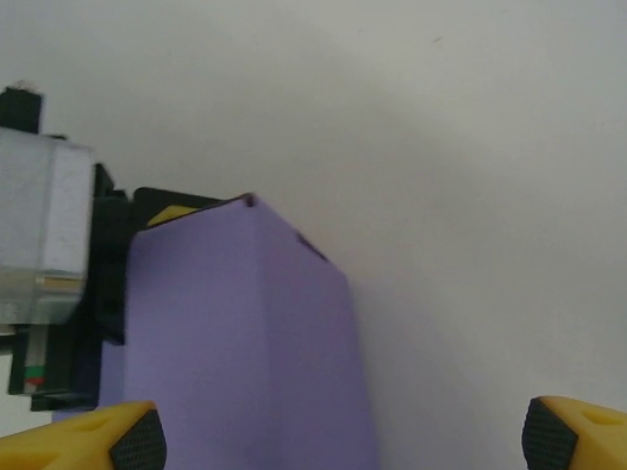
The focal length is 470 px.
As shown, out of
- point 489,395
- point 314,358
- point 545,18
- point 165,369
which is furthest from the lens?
point 545,18

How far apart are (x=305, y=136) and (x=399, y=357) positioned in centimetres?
13.4

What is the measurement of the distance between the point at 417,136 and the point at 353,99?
0.148ft

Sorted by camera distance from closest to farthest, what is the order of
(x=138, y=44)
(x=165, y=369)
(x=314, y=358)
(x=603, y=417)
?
(x=603, y=417), (x=165, y=369), (x=314, y=358), (x=138, y=44)

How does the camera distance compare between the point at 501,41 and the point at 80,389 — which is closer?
the point at 80,389

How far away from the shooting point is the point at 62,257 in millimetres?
113

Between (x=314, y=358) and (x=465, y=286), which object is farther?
(x=465, y=286)

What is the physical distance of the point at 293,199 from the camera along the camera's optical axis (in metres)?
0.26

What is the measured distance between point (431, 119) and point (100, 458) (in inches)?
8.57

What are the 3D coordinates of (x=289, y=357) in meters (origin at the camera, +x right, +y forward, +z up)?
(-0.007, 0.137, -0.036)

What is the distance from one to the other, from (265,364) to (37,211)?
6.7 cm

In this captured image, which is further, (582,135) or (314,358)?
(582,135)

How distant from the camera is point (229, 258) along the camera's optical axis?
13.7 cm

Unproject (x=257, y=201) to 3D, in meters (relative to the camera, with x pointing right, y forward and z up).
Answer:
(-0.017, 0.142, 0.010)

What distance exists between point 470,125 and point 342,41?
0.319 ft

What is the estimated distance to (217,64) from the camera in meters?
0.31

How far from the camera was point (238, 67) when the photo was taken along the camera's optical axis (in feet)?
0.99

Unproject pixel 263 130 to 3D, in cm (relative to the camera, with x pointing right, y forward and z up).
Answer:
(-2.9, 28.1, 6.2)

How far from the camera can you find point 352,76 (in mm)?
269

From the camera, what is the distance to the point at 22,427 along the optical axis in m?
0.28

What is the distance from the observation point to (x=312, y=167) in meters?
0.26

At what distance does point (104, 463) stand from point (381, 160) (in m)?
0.20

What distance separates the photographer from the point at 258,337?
126 mm
